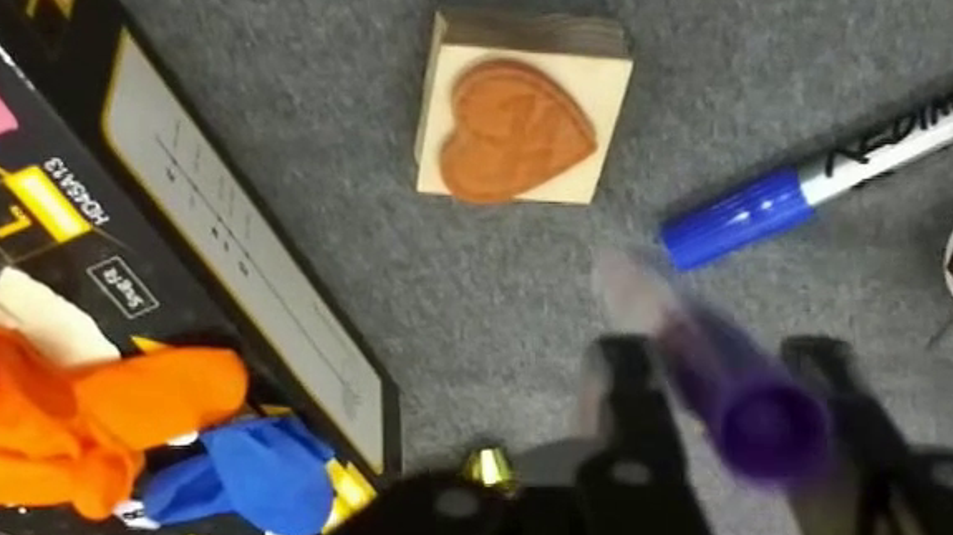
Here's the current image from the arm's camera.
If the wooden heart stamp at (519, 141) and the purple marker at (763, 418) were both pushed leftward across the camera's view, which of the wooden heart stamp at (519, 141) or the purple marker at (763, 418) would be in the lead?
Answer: the wooden heart stamp
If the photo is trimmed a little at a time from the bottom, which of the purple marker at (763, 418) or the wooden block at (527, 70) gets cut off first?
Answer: the purple marker
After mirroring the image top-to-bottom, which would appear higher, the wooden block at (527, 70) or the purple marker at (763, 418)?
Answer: the purple marker
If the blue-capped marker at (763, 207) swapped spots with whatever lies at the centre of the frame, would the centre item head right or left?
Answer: right
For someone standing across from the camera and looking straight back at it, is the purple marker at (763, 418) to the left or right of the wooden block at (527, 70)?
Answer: left
